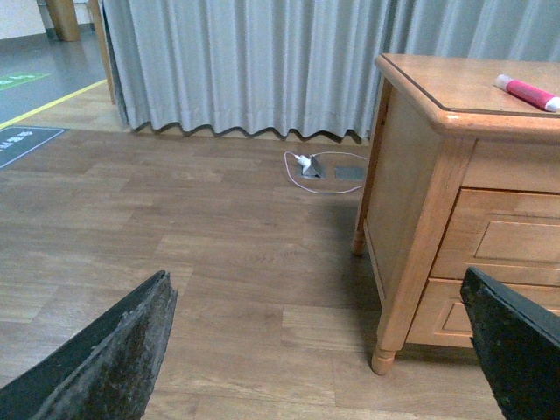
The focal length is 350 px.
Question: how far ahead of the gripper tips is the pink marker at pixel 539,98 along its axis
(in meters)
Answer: 0.328 m more.

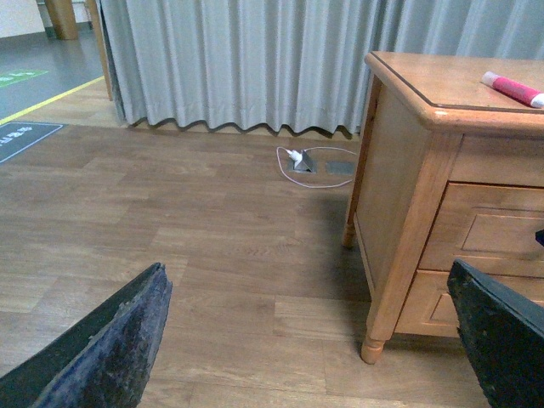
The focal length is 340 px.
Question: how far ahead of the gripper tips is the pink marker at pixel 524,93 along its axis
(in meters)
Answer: 0.324 m more.

